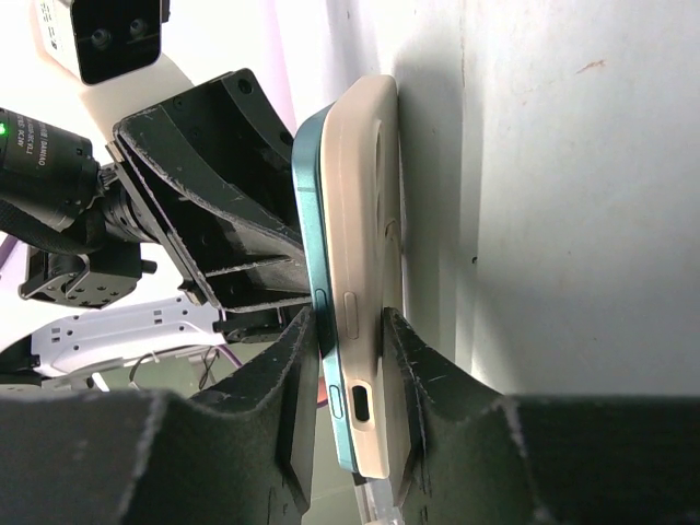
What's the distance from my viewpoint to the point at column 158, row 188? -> approximately 19.3 centimeters
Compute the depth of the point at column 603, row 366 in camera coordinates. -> approximately 7.6 centimeters
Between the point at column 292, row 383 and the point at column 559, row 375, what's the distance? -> approximately 5.7 centimeters
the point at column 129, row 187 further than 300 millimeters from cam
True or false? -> false
